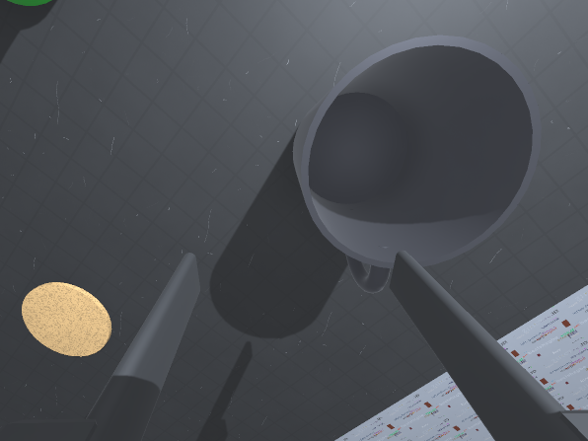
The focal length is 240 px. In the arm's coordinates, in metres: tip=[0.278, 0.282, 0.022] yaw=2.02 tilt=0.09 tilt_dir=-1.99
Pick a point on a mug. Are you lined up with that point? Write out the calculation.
Mug: pixel (417, 153)
Spot straight below the gripper: (289, 197)
Offset right in the image ≈ 0.090 m
Offset up in the image ≈ 0.040 m
Image right, in the arm's axes = (cos(yaw), sin(yaw)) = (cos(2.02), sin(2.02)) = (-0.434, 0.901)
Image up, in the arm's axes = (-sin(yaw), cos(yaw)) = (-0.901, -0.434)
Move = offset right * image right + offset up * image up = 0.090 * (-0.434, 0.901) + 0.040 * (-0.901, -0.434) = (-0.075, 0.064) m
Goal = tip + move = (0.278, 0.282) + (-0.075, 0.064) = (0.203, 0.346) m
Distance to move = sqrt((-0.075)^2 + 0.064^2) = 0.099 m
Lined up (within 0.02 m)? 0.099 >= 0.02, so no
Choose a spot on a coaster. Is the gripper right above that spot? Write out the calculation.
Coaster: pixel (66, 319)
Spot straight below the gripper: (289, 197)
Offset right in the image ≈ -0.233 m
Offset up in the image ≈ -0.133 m
Image right, in the arm's axes = (cos(yaw), sin(yaw)) = (cos(2.02), sin(2.02)) = (-0.434, 0.901)
Image up, in the arm's axes = (-sin(yaw), cos(yaw)) = (-0.901, -0.434)
Move = offset right * image right + offset up * image up = -0.233 * (-0.434, 0.901) + (-0.133) * (-0.901, -0.434) = (0.221, -0.152) m
Goal = tip + move = (0.278, 0.282) + (0.221, -0.152) = (0.499, 0.130) m
Distance to move = sqrt(0.221^2 + (-0.152)^2) = 0.268 m
Lined up (within 0.02 m)? 0.268 >= 0.02, so no
